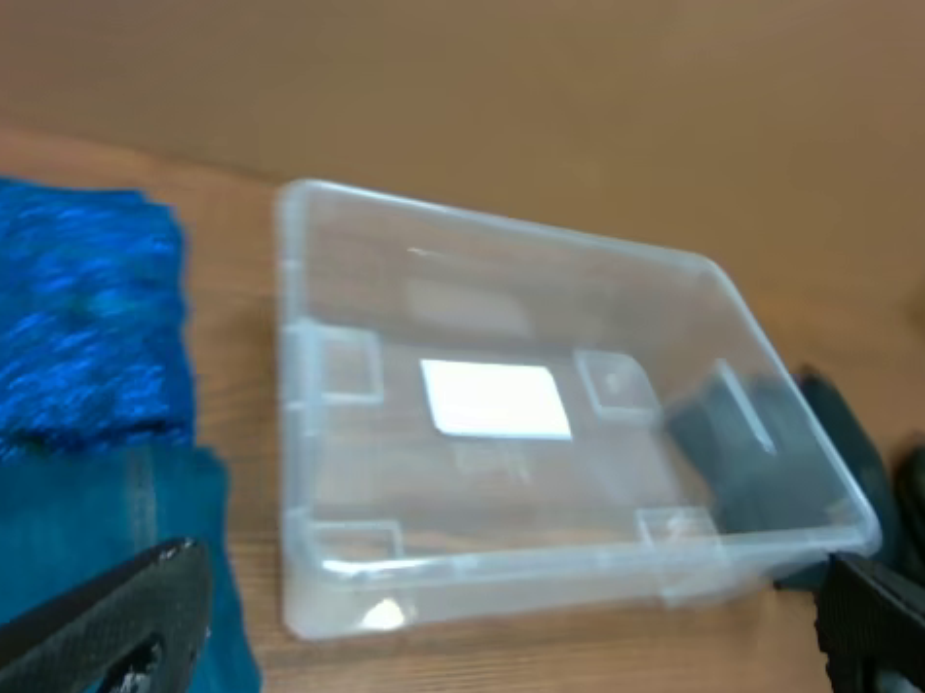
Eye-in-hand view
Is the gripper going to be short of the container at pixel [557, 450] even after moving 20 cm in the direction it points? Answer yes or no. Yes.
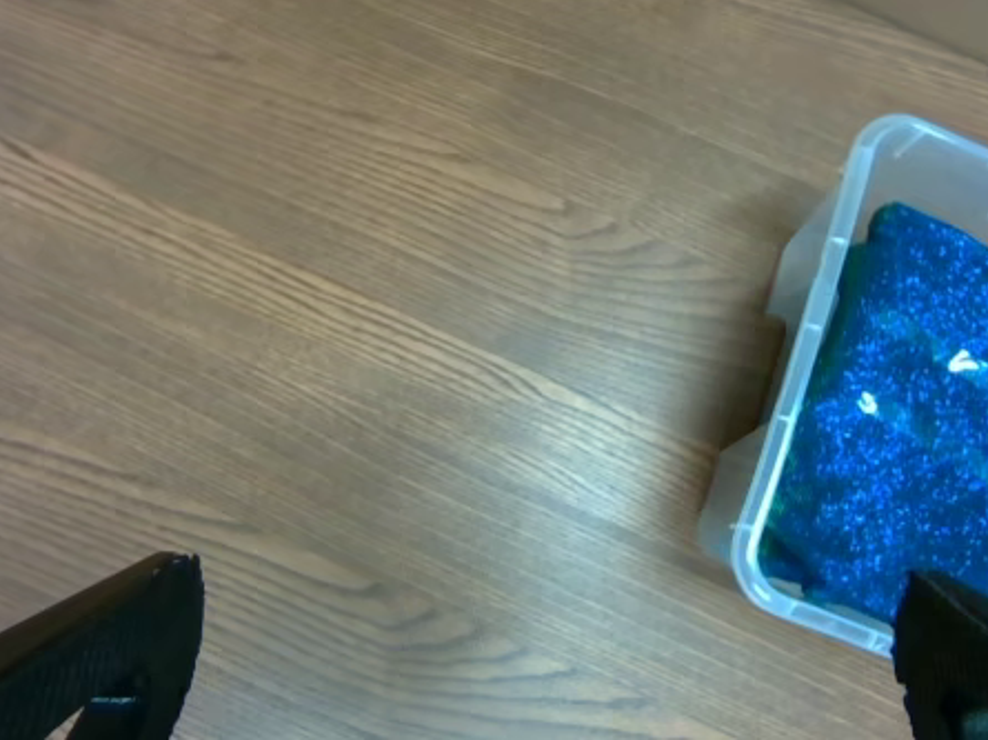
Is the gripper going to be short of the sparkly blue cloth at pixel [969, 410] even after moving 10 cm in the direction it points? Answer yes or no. Yes.
